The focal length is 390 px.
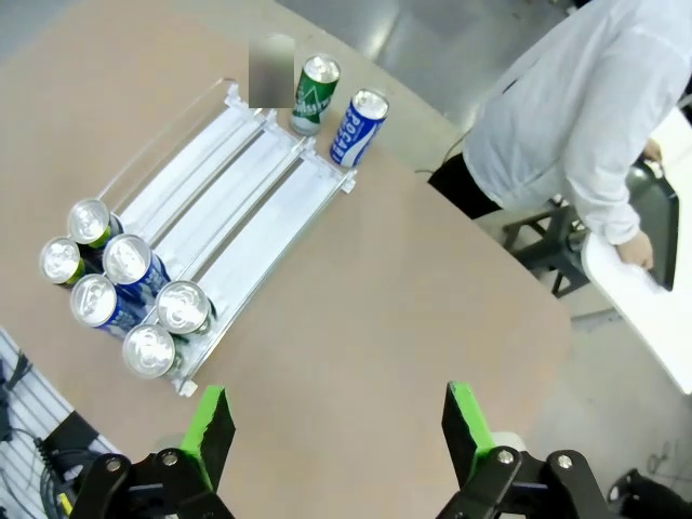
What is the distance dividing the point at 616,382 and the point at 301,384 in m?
2.078

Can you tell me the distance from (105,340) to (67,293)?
3.48 inches

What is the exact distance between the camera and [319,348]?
1.694 feet

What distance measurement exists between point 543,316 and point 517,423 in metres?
0.190

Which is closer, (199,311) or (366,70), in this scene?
(199,311)

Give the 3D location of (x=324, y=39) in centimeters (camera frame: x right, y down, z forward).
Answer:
(-11.0, -116.7, 176.5)

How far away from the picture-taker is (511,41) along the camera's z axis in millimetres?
2217

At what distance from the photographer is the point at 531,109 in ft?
2.346

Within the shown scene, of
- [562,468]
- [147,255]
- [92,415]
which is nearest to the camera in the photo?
[562,468]

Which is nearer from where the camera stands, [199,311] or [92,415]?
[199,311]

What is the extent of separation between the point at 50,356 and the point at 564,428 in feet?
6.602

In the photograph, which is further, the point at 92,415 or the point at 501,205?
the point at 501,205

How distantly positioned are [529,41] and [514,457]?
10.022ft

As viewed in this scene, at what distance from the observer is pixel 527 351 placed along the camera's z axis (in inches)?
23.60

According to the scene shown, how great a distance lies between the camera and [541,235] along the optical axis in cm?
165.2

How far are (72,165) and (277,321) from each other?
397 mm

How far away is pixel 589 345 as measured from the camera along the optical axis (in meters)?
1.766

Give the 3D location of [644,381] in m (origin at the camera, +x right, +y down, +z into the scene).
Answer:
(1.825, 0.686, 1.841)

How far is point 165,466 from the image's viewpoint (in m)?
0.086

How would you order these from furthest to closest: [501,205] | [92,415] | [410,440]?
1. [501,205]
2. [410,440]
3. [92,415]

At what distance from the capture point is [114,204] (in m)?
0.487

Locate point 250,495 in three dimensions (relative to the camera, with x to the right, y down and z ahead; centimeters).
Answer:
(-12.6, 29.6, 44.4)

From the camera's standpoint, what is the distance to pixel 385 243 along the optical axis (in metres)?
0.577
